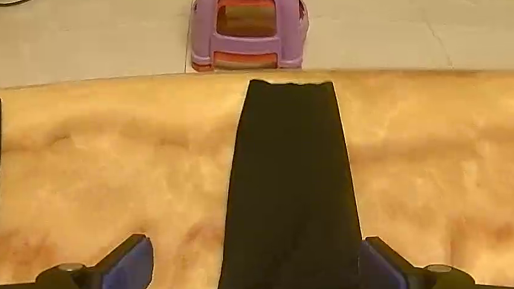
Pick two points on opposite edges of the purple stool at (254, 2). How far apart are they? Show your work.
Physical span: about 25.9 cm
Edges: (194, 4), (301, 1)
Apparent span = sqrt((301 - 194)^2 + (4 - 1)^2) = 107 px
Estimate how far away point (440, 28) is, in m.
1.321
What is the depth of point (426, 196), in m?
0.332
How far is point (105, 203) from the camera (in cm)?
32.6
